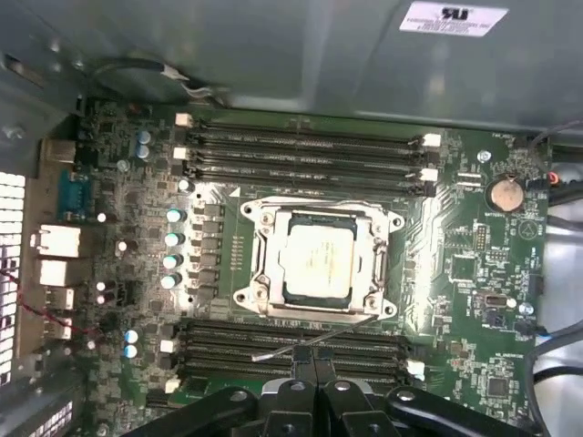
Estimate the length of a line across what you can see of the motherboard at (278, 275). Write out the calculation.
Actual size ≈ 28.4 cm
Opposite edges: (91, 268), (540, 285)
Size in the image = √((540 − 91)² + (285 − 268)²) = 449 px
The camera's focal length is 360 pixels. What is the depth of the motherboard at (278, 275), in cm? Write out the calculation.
Distance = focal length × actual size ÷ size in the image = 360 × 28.4 ÷ 449 = 22.8 cm
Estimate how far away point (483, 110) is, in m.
0.201
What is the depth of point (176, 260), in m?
0.223
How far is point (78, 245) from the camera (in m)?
0.202
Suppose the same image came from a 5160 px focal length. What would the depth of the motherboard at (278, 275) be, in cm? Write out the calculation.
Distance = focal length × actual size ÷ size in the image = 5160 × 28.4 ÷ 449 = 326.4 cm
